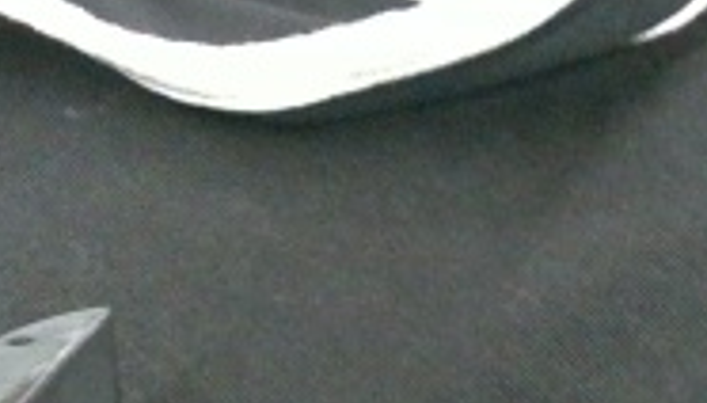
Q: Camera-to-spot at [412, 271] range in inches? No need to be exact.
A: 4 inches
Q: Order the spot at [556, 58] and the spot at [659, 264] by distance to the camera: which is closest?
A: the spot at [659, 264]
Q: Estimate the distance that separates the spot at [1, 195] and the spot at [412, 271]. Use inches. No need to be exact.
A: 3 inches
Q: Which has the larger distance to the camera, the spot at [28, 363] or the spot at [1, 195]?
A: the spot at [1, 195]
Q: What's the z-distance of the spot at [477, 32] from the camera in inches? No need to be exact.
A: 5 inches
Q: For this image, determine the depth of the spot at [36, 195]. Use inches. No need to be exact.
A: 5 inches
Q: Judging from the image, how far is the spot at [477, 32] from the spot at [659, 264] in inches? No need to be exact.
A: 2 inches
Q: In the actual world, the spot at [28, 363] is how far from the spot at [556, 58] in inches? No need to be exact.
A: 4 inches
